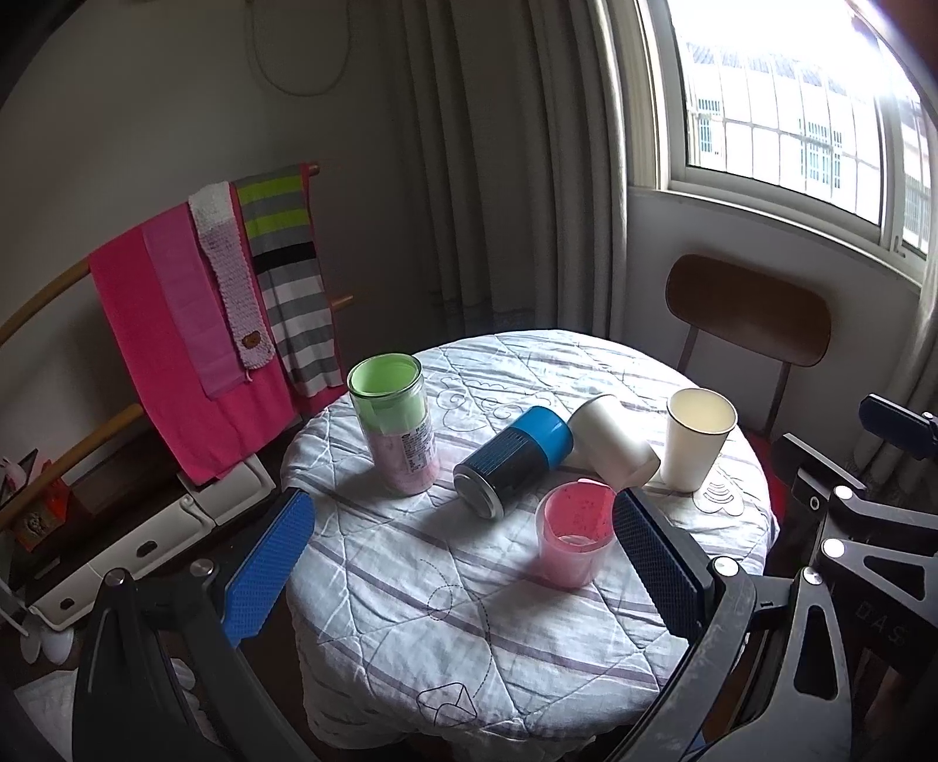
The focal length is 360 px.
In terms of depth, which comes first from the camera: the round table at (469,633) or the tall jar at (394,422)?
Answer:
the round table
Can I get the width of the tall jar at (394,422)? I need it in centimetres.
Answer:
6.1 centimetres
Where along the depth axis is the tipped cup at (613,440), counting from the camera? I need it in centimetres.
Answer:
30.3 centimetres
